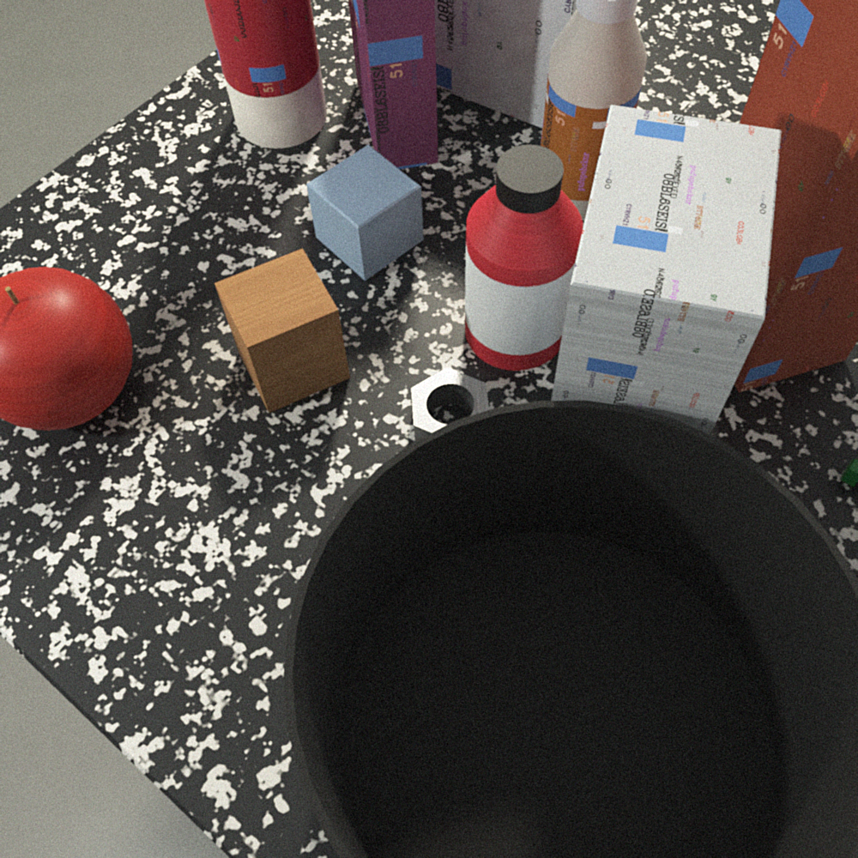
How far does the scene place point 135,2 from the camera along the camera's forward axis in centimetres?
176.0

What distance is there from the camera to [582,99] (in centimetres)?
48.6

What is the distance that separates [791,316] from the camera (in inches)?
17.39

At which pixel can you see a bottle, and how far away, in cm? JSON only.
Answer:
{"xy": [521, 261], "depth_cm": 43.2}

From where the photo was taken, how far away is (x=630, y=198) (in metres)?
0.333

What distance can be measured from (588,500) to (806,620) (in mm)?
106

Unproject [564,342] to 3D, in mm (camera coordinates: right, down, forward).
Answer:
(50, -32, 343)

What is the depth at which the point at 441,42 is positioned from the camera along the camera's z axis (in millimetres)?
589

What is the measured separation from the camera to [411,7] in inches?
19.23

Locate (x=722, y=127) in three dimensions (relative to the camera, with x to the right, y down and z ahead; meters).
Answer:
(0.111, -0.113, 0.350)

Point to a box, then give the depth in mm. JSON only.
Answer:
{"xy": [670, 265], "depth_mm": 317}

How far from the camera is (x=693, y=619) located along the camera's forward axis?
429 millimetres

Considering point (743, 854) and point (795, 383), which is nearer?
point (743, 854)

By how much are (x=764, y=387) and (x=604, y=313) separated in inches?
8.30

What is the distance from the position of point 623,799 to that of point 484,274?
0.800 feet

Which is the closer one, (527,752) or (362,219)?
(527,752)

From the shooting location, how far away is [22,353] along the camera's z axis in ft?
1.423

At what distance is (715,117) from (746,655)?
1.171ft

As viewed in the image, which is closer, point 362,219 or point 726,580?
point 726,580
